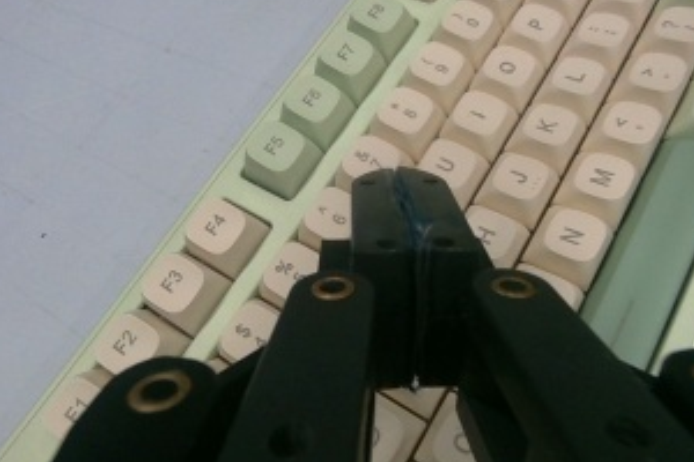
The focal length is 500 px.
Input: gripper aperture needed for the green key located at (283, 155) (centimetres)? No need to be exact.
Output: Approximately 2 cm
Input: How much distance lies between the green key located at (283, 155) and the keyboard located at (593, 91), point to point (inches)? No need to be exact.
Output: Approximately 4 in
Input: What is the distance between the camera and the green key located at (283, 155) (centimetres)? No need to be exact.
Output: Approximately 14 cm
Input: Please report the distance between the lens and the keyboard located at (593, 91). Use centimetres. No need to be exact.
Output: Approximately 14 cm
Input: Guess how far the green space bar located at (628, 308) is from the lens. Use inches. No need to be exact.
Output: Approximately 5 in
